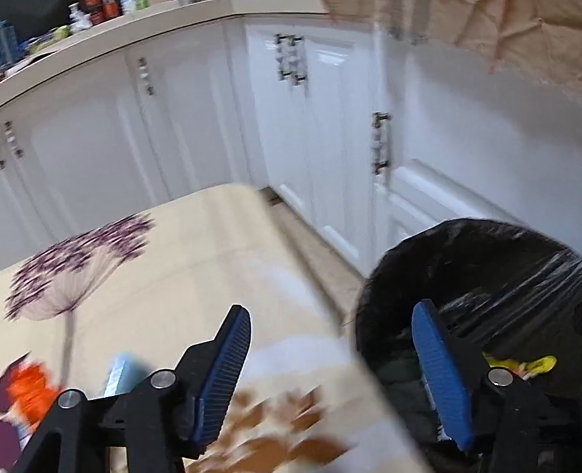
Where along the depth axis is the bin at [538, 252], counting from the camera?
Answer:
Roughly 11.9 inches
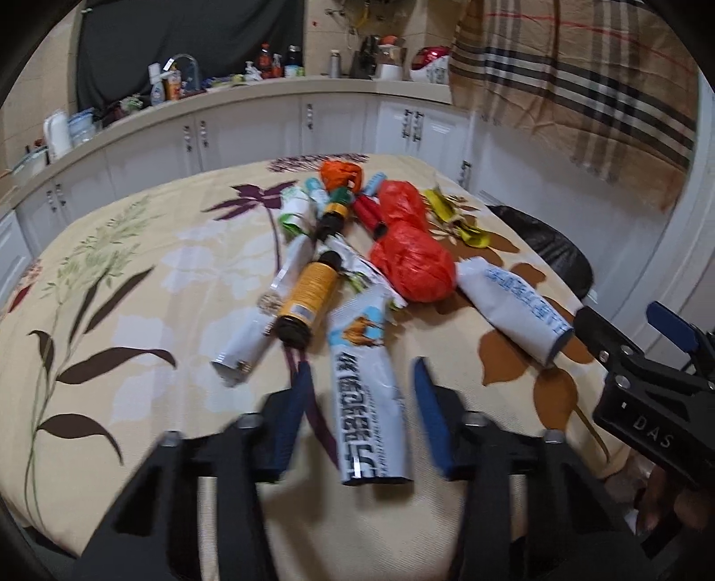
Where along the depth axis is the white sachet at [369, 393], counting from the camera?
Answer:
Roughly 4.1 inches
